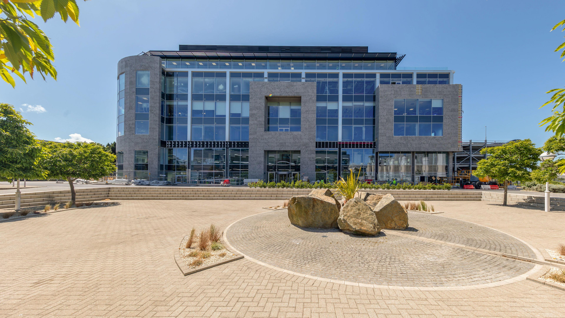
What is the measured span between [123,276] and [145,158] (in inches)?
1431

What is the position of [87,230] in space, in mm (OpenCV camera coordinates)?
(-8477, 3111, 9008)

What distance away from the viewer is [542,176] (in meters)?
13.9

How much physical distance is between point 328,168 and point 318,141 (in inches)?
189

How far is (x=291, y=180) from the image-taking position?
114 feet

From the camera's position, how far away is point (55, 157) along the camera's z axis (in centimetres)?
1520

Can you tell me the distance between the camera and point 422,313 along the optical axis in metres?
3.64

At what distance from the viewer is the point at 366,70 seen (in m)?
37.3

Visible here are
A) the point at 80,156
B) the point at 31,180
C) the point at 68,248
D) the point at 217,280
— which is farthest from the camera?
the point at 31,180

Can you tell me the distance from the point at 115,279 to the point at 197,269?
70.2 inches

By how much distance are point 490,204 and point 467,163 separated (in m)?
39.8

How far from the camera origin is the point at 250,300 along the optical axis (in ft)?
13.1

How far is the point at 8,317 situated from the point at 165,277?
2304mm

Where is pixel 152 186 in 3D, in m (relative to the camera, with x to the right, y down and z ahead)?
(-18.74, 3.97, 30.02)

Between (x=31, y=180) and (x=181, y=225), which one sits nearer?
(x=181, y=225)

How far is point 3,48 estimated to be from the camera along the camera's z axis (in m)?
1.46

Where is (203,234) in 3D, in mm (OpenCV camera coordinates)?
(-2675, 2565, 7039)

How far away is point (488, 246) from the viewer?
687cm

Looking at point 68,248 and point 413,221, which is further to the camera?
point 413,221

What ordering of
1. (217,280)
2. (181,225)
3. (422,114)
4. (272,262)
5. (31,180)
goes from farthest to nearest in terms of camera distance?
(31,180)
(422,114)
(181,225)
(272,262)
(217,280)

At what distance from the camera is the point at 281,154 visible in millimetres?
36000

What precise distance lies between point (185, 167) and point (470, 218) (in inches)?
1486

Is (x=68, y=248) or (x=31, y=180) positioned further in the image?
(x=31, y=180)
